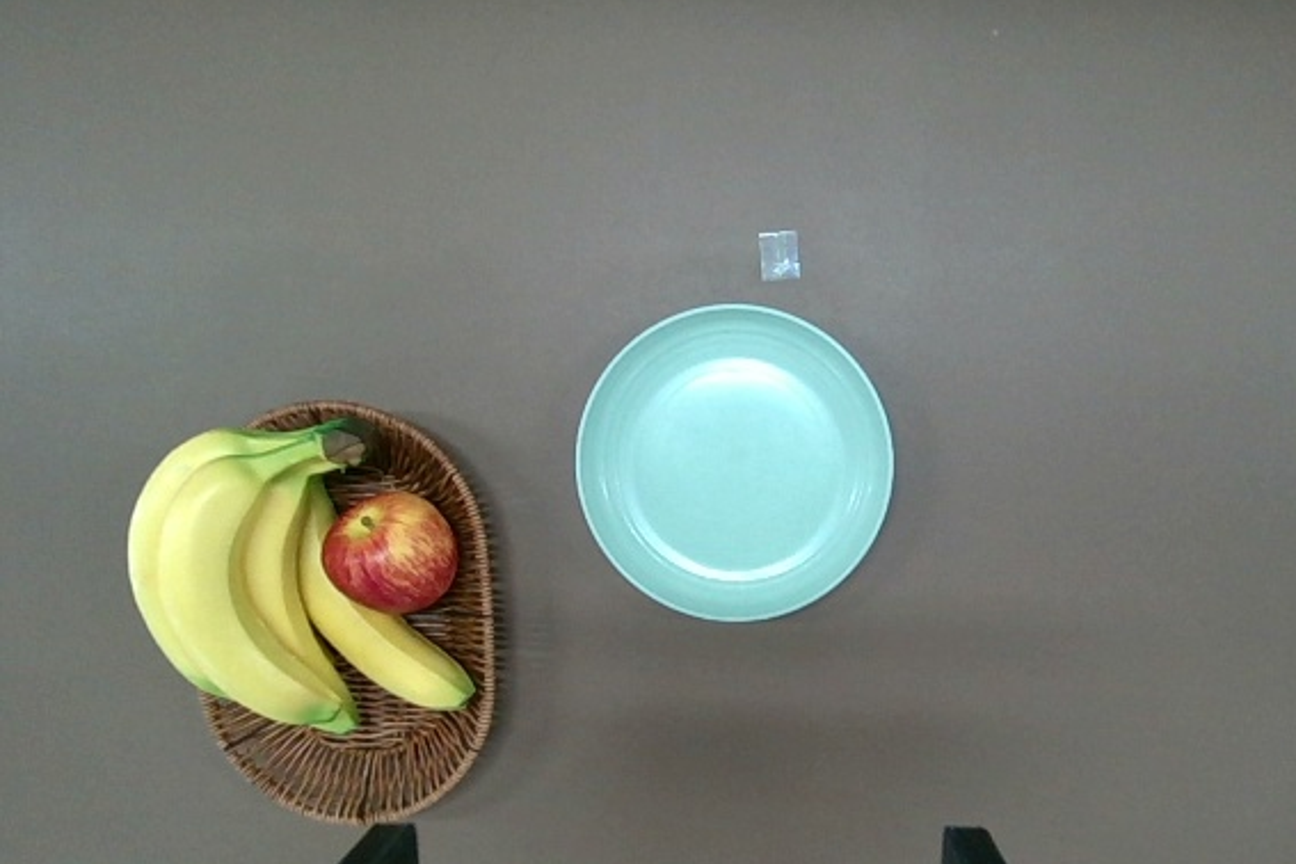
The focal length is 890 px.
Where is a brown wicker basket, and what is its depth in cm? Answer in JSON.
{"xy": [366, 776], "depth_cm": 59.8}
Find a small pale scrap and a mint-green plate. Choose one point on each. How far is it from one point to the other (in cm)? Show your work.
Small pale scrap: at (780, 254), depth ≈ 55.9 cm
Mint-green plate: at (732, 462), depth ≈ 56.8 cm
Gap in the image plane ≈ 13.4 cm
Depth gap = 56.8 - 55.9 = 0.9 cm
Distance = sqrt(gap in the image plane^2 + depth gap^2) = sqrt(13.4^2 + 0.9^2) = 13.4 cm
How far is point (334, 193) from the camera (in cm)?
57.6
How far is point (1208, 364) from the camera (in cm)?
54.6
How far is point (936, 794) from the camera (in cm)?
58.4
